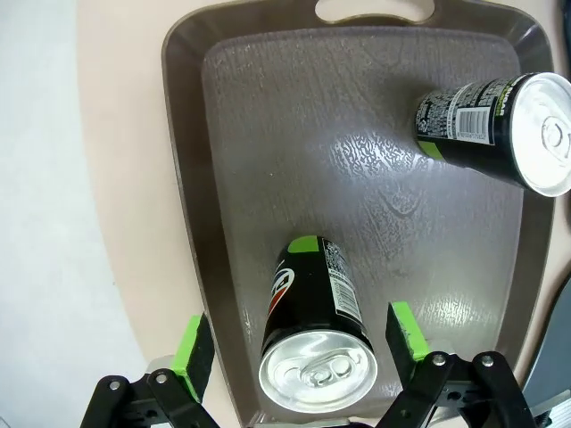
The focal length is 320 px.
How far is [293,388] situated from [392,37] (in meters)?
0.220

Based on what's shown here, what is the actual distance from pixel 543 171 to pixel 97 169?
0.919 feet

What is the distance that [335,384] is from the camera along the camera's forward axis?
13.4 centimetres

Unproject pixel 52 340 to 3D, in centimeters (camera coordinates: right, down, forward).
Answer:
(-27.6, 12.7, 28.4)

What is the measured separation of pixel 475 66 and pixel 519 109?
134 millimetres

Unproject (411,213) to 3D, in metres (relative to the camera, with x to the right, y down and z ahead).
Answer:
(0.089, -0.012, 0.227)

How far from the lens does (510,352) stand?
261 millimetres

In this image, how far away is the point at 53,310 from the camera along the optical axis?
268 millimetres

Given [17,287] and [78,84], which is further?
[17,287]

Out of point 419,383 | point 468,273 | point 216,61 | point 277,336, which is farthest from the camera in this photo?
point 468,273

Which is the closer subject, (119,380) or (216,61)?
(119,380)

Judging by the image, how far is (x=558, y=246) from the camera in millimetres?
240

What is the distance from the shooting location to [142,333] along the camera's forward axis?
0.270 m

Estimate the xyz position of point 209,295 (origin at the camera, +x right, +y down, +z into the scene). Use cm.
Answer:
(-6.0, 4.8, 22.7)

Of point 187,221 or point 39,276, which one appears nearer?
point 187,221

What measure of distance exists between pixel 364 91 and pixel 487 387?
0.614ft

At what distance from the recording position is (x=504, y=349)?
268 millimetres

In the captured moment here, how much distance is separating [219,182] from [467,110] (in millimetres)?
164

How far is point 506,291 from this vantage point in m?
0.252

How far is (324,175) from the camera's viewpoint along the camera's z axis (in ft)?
0.717

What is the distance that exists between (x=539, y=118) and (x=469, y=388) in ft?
0.332

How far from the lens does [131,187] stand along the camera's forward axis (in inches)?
8.80

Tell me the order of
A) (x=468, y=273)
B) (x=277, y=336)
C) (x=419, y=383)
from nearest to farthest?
(x=419, y=383) < (x=277, y=336) < (x=468, y=273)
